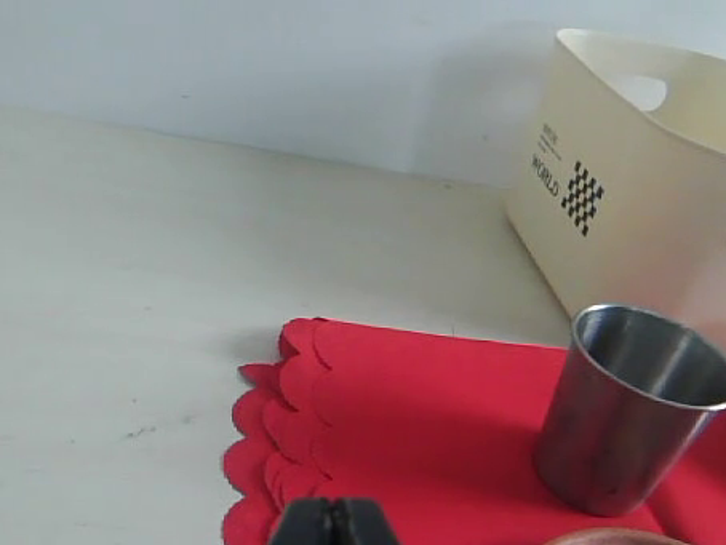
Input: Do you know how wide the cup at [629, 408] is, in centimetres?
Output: 6.5 centimetres
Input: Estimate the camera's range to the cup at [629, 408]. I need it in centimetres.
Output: 33.0 centimetres
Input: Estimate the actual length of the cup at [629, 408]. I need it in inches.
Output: 3.8 inches
